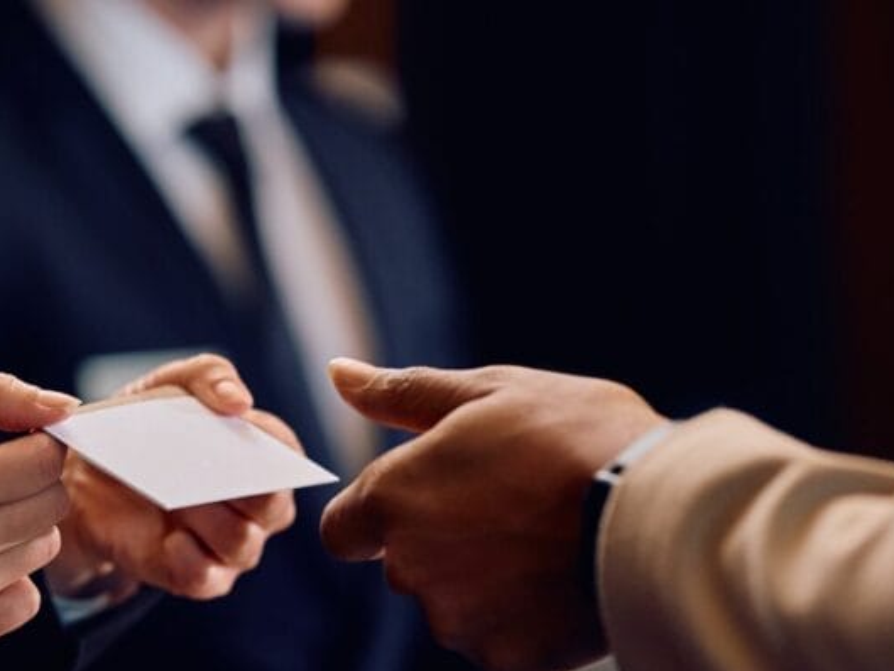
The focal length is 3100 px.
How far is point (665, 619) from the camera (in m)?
0.969
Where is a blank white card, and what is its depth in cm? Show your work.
Position in the image: (185, 452)
Edge pixels: (46, 428), (337, 480)
Apparent size = √((337 − 46)² + (480 − 428)²) = 296 px
Physical size ≈ 10.8 cm
Distance = focal length × physical size ÷ apparent size = 3100 × 10.8 ÷ 296 = 113.1 cm
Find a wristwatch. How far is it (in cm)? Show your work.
Position in the image: (604, 499)
Edge pixels: (580, 575), (666, 421)
Apparent size = √((666 − 580)² + (575 − 421)²) = 176 px
Physical size ≈ 5.8 cm
Distance = focal length × physical size ÷ apparent size = 3100 × 5.8 ÷ 176 = 102.2 cm
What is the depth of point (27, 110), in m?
1.890
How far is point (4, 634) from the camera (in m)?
1.266
